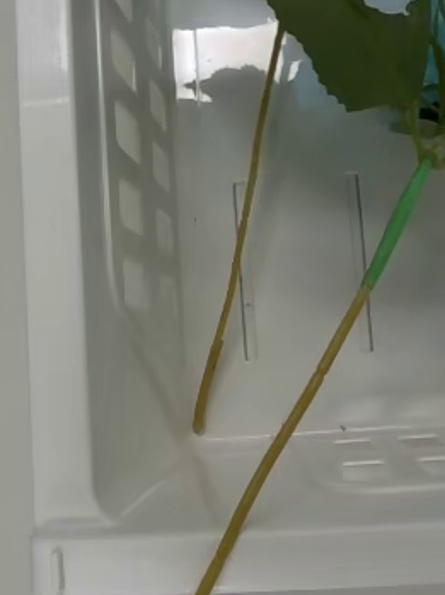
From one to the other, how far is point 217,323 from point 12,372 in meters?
0.092

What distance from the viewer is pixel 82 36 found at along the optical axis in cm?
19.7

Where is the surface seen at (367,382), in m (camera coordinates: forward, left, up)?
(0.266, -0.058, -0.035)

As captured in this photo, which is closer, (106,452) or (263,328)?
(106,452)

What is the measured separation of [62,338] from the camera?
0.179 m

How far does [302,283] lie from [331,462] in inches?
3.23

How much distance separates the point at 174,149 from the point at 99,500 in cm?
16.0

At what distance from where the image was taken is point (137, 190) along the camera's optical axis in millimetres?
233

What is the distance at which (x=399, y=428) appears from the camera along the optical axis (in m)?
0.262

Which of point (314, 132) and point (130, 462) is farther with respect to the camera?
point (314, 132)

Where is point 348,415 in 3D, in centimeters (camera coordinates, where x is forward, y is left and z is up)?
(26.5, -5.1, -4.7)

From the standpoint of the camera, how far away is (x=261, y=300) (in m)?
0.275

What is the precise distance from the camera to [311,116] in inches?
11.09

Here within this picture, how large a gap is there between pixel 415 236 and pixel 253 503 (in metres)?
0.147

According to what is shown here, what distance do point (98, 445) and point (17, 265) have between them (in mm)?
138

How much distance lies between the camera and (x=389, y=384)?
0.265 meters

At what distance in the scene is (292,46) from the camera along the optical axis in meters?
0.285

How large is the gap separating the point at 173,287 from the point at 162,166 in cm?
4.8

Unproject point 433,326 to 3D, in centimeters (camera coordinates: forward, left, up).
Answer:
(26.6, -8.6, -1.2)

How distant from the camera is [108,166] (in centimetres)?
20.5

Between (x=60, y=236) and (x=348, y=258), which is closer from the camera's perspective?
(x=60, y=236)
